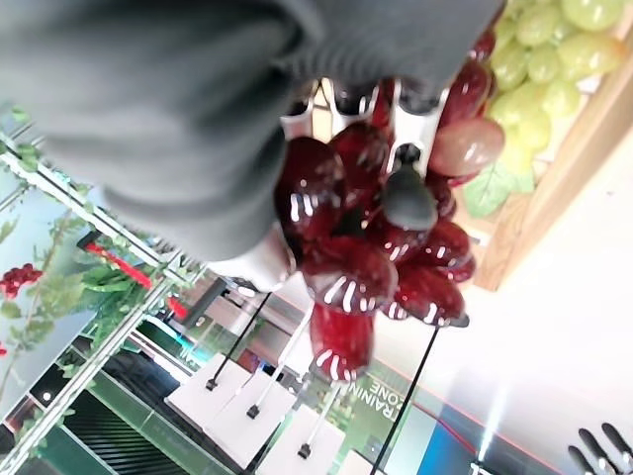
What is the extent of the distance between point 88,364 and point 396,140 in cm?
133.3

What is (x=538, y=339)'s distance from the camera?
52.97 inches

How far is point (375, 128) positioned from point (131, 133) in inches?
3.90

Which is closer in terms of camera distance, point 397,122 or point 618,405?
point 397,122

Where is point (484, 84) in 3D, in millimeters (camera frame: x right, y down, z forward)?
(77, -71, 134)

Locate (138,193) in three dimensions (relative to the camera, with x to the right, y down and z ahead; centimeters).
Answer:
(-3.2, -1.1, 6.2)

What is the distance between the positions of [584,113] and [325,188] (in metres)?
0.25

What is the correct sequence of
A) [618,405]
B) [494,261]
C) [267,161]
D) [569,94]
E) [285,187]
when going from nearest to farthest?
[267,161]
[285,187]
[569,94]
[494,261]
[618,405]

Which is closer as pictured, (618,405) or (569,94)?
(569,94)

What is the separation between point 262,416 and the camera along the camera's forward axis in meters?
2.02

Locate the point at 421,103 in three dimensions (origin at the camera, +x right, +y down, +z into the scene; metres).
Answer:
(0.038, -0.046, 0.099)

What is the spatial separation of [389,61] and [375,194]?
0.07 m

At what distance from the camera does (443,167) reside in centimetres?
14.6

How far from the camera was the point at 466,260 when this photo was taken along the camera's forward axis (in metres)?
0.14

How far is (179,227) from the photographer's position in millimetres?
70

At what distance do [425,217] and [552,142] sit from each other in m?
0.24

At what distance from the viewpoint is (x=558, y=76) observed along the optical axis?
0.695ft

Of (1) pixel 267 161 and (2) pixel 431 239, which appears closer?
(1) pixel 267 161

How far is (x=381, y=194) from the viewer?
125mm

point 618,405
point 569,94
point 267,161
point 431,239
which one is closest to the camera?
point 267,161

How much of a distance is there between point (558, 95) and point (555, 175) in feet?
0.22

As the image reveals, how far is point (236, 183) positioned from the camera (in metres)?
0.06

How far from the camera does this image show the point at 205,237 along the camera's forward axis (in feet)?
0.24
